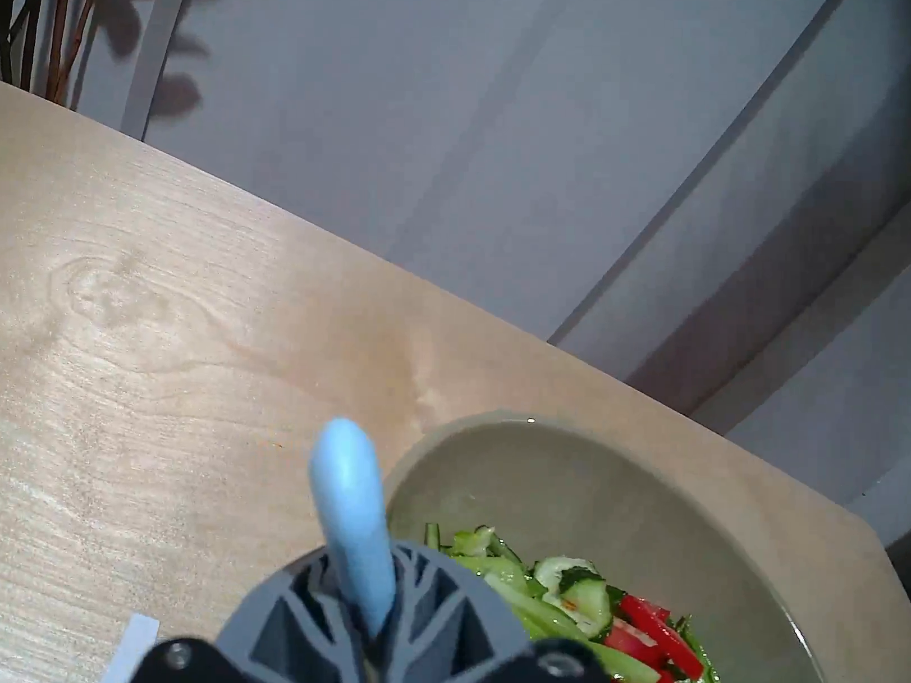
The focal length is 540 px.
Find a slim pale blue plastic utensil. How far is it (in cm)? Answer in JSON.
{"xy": [347, 490], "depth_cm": 8.9}
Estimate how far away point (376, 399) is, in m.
0.330
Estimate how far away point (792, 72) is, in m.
1.239
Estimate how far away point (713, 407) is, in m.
1.895
